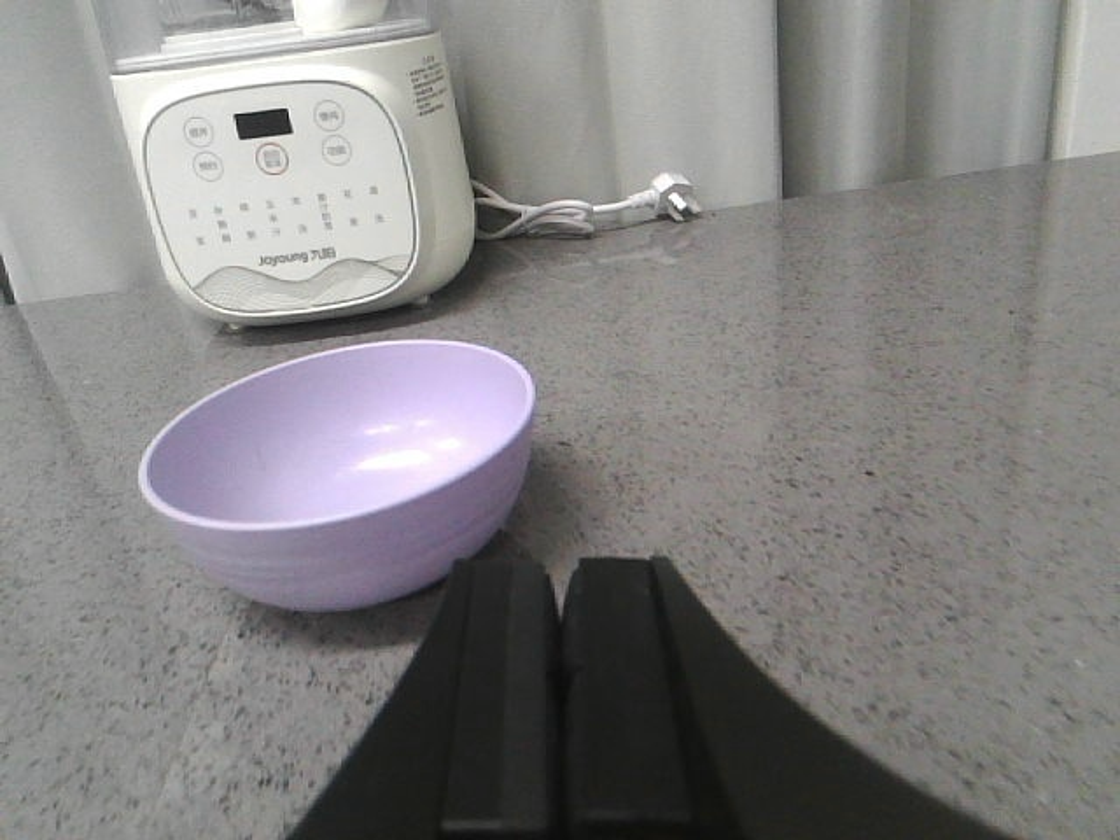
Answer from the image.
(1) The bowl — how wide is it in reality in metres? Digits only.
Solution: 0.111
